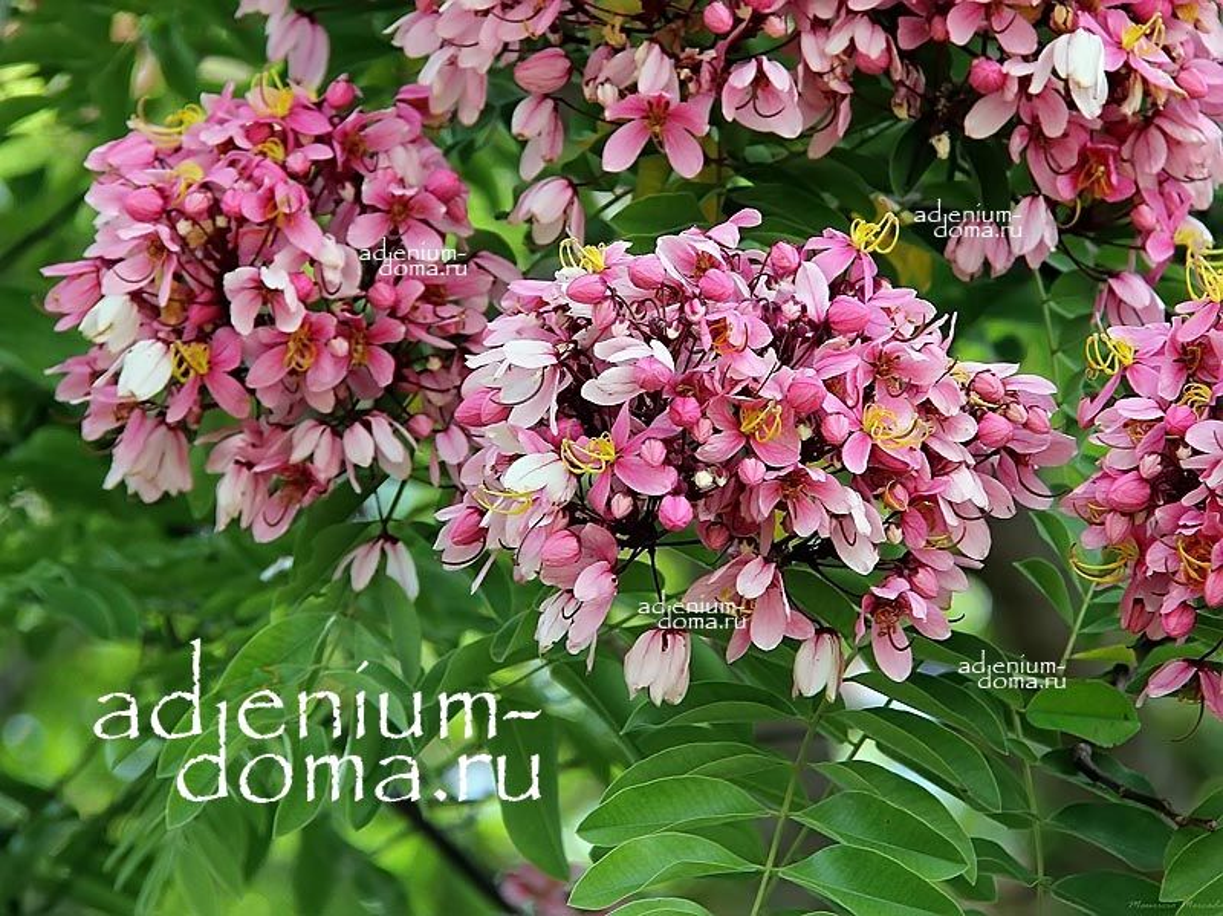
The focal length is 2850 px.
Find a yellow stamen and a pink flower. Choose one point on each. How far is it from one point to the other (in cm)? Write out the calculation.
Yellow stamen: pixel (168, 127), depth ≈ 112.7 cm
Pink flower: pixel (658, 129), depth ≈ 105.7 cm
Difference across the image ≈ 19.2 cm
Depth difference = 112.7 - 105.7 = 7.0 cm
Straight-line distance = sqrt(difference across the image^2 + depth difference^2) = sqrt(19.2^2 + 7.0^2) = 20.4 cm
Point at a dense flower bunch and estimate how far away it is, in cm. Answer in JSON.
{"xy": [740, 441], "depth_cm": 90.9}
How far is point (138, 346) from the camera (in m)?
1.053
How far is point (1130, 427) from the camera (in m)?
0.958
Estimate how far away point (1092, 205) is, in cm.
111.5
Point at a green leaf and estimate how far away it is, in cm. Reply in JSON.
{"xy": [667, 808], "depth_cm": 93.5}
